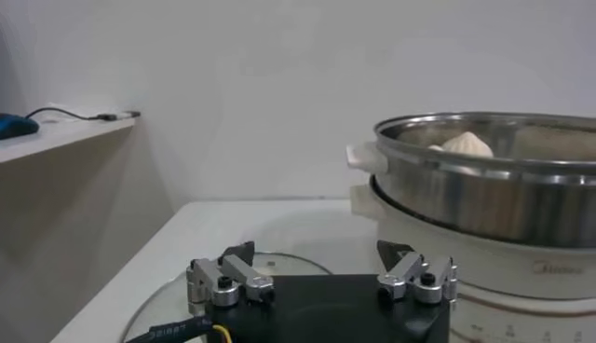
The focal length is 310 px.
Question: Estimate depth: the surface at (86, 177). Answer in cm. Round it.
Answer: 75

Question: Estimate depth: the surface at (228, 76). Answer in cm. Round it.
Answer: 66

Question: Estimate depth: the surface at (249, 42). Answer in cm. Round it.
Answer: 63

Question: Estimate depth: the surface at (185, 169). Answer in cm. Round it.
Answer: 73

Question: Estimate depth: the surface at (531, 121). Answer in cm. Round it.
Answer: 44

Question: Estimate depth: the surface at (227, 215). Answer in cm. Round it.
Answer: 66

